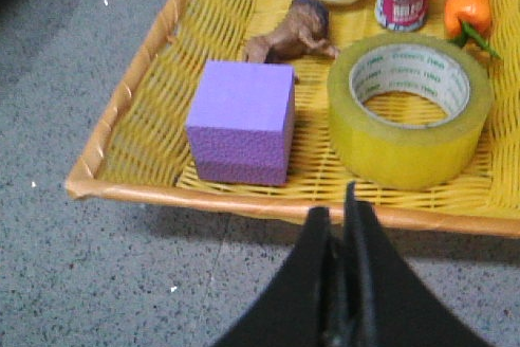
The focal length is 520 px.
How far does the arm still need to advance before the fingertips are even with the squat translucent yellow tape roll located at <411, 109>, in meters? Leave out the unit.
0.277
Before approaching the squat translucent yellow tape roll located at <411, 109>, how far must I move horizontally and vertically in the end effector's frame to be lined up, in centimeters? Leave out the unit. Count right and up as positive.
[5.7, -7.6]
